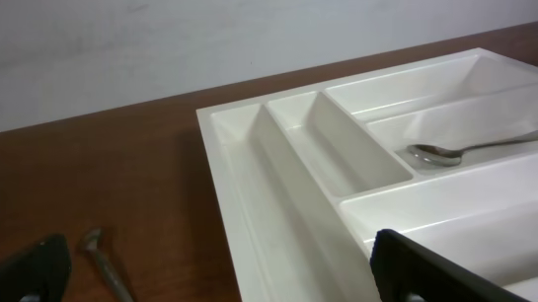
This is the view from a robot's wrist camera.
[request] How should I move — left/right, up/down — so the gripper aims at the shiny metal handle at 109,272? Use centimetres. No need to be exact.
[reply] Left by 10 centimetres, down by 17 centimetres.
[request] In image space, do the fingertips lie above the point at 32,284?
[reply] Yep.
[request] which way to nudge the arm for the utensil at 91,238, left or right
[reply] Left.
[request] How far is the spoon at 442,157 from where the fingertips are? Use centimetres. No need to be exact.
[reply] ~36 centimetres.
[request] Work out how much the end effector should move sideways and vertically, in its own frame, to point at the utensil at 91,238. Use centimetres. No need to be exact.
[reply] Left by 13 centimetres, down by 17 centimetres.
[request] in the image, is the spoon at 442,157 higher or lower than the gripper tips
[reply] Higher.
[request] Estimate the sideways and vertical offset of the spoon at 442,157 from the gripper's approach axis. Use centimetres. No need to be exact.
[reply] Right by 24 centimetres, down by 11 centimetres.
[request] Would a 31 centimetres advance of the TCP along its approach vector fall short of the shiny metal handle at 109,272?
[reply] Nope.
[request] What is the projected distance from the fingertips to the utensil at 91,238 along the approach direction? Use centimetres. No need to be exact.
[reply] ~17 centimetres.
